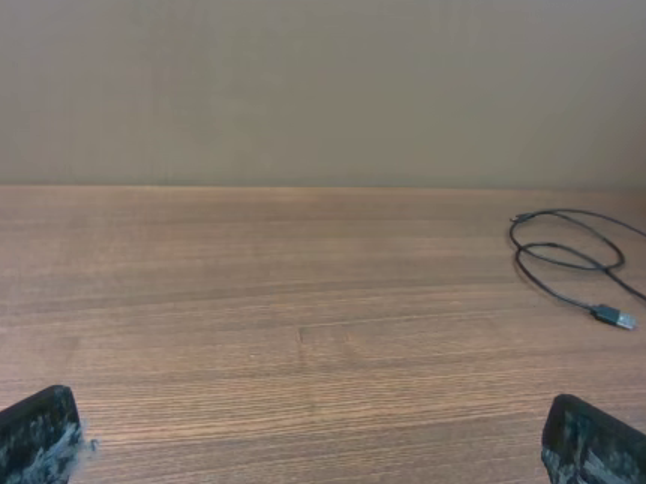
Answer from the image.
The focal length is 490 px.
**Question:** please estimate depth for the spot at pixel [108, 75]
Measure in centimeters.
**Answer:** 53.2 centimetres

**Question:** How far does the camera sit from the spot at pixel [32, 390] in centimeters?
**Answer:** 30.6 centimetres

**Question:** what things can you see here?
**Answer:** there's a cable with a usb plug on a wood-grain surface, a plain wall behind it, and two dark gripper fingers at the bottom corners.

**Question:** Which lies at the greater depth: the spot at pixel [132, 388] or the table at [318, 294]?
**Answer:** the table at [318, 294]

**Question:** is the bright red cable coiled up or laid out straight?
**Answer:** it's black, not red, and loosely looped

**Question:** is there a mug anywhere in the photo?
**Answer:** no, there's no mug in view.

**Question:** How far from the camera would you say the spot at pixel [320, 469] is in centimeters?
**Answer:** 27.7 centimetres

